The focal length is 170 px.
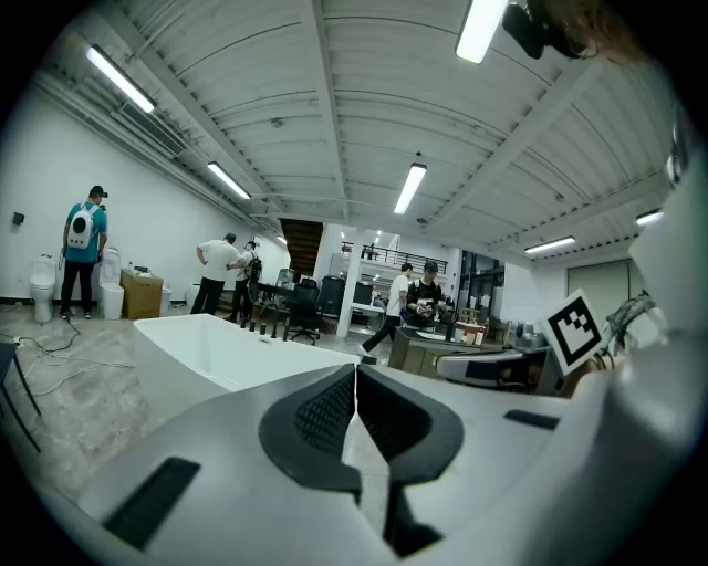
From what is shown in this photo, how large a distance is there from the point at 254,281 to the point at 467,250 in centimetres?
512.7

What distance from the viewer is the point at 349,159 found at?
6.991 ft

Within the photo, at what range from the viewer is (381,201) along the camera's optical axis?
10.408ft

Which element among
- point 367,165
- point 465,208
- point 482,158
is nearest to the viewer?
point 482,158

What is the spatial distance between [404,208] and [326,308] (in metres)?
2.87

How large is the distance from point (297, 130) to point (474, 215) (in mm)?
3346

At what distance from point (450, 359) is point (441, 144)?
2.37 m

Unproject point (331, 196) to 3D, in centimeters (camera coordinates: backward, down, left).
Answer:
(-314.2, -175.8, 44.8)

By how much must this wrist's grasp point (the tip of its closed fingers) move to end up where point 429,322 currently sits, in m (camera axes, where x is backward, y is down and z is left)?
(-1.862, 0.443, -0.952)

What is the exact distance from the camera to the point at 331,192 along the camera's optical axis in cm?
314.9

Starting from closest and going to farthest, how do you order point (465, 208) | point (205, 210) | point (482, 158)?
point (482, 158) < point (465, 208) < point (205, 210)

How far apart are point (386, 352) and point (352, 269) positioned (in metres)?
1.95

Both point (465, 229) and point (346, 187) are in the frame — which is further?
point (465, 229)

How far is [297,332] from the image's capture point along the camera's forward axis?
314.3cm

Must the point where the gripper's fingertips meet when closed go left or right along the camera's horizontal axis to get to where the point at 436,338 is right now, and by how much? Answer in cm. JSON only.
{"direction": "right", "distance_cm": 77.9}

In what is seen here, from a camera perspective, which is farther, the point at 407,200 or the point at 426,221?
the point at 426,221

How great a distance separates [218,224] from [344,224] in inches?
132.56

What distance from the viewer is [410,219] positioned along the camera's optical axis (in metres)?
3.65

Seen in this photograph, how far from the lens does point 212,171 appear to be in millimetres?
2475

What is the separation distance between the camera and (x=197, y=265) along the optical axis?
3.23 metres

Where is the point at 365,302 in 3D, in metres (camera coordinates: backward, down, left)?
(-4.225, 0.496, -0.308)

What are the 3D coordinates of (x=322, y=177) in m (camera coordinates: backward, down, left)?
(-2.658, -1.880, 0.551)

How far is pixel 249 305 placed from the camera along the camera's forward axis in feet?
10.64

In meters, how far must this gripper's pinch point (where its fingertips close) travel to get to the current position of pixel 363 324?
4.28

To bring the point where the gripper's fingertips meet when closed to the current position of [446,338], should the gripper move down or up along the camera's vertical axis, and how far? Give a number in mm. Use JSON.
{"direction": "down", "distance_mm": 459}

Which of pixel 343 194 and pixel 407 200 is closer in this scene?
pixel 407 200

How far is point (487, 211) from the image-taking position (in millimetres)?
2491
